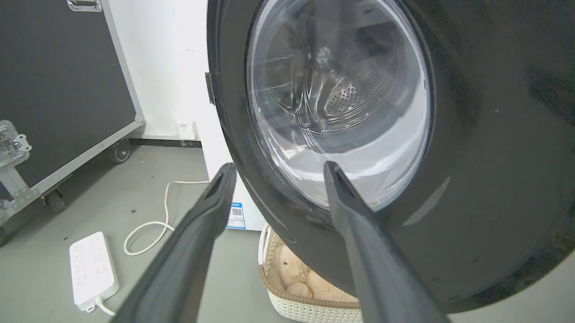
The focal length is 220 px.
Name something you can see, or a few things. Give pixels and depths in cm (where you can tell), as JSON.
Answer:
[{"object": "black wheeled case", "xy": [59, 90], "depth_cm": 72.4}, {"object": "bulging glass window", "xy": [337, 99]}]

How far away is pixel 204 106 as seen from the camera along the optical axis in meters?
0.48

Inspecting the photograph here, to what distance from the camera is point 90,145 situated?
2.848 feet

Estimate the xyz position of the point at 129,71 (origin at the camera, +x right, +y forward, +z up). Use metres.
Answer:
(-0.749, 1.022, 0.410)

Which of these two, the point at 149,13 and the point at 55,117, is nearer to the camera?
the point at 55,117

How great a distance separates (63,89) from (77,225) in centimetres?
48.9

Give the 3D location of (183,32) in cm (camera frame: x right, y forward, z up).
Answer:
(-19.4, 40.8, 23.7)

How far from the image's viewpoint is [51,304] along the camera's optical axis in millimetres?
519

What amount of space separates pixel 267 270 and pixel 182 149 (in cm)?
94.7

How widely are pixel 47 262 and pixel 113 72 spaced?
2.513 ft

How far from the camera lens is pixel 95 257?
607 millimetres

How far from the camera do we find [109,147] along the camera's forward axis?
1.03 m

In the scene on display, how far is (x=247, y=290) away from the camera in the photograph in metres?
0.55

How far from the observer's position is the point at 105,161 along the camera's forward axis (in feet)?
3.65

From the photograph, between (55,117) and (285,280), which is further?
(55,117)

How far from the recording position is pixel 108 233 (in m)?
0.72

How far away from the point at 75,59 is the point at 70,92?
12.6cm

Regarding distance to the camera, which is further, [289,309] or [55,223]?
[55,223]
